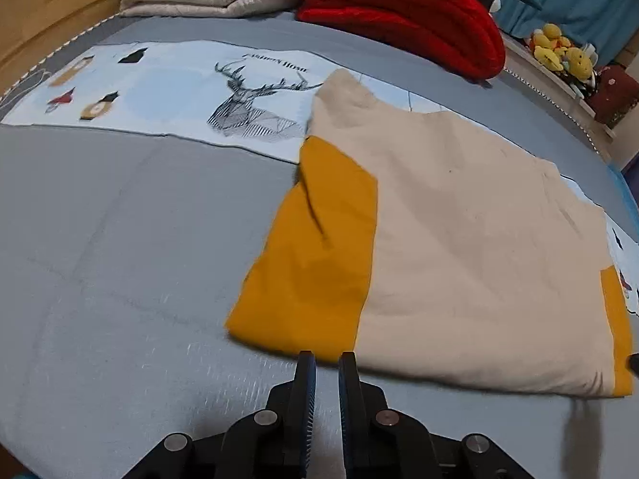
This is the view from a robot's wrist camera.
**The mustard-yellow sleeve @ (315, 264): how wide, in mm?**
91

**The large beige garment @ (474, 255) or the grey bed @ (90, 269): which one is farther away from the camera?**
large beige garment

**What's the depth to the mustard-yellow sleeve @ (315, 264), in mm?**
230

